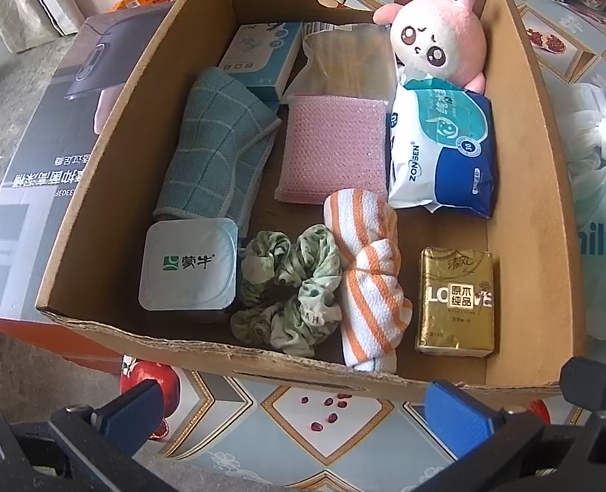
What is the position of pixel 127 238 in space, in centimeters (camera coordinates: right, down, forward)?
(-12.0, -0.7, 27.2)

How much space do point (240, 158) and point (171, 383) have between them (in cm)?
18.0

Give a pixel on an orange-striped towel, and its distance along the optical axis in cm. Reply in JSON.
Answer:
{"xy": [371, 273], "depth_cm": 27.0}

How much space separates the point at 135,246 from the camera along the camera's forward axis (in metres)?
0.284

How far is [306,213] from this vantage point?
1.083 feet

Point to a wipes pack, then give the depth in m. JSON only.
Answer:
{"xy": [446, 155], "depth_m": 0.300}

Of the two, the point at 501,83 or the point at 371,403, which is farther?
the point at 501,83

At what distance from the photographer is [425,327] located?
0.269 m

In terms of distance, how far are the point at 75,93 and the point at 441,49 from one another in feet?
1.526

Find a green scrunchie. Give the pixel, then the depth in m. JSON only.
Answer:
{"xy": [291, 291], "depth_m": 0.275}

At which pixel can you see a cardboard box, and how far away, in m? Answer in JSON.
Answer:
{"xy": [538, 137], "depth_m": 0.241}

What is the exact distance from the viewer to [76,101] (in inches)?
19.26

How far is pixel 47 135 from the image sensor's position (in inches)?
18.38

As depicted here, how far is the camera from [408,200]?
0.305 metres

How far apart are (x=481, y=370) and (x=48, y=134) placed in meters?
0.554

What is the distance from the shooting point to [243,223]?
317 mm

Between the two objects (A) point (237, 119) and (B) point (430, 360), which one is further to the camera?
(A) point (237, 119)

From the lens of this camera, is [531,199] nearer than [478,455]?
No

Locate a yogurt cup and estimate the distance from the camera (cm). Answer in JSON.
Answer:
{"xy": [187, 270], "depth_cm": 25.5}

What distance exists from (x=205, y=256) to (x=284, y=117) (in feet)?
0.566

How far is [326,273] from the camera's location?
0.887ft

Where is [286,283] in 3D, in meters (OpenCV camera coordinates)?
(-0.011, 0.024, 0.270)

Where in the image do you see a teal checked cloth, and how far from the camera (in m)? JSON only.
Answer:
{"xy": [212, 149], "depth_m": 0.305}
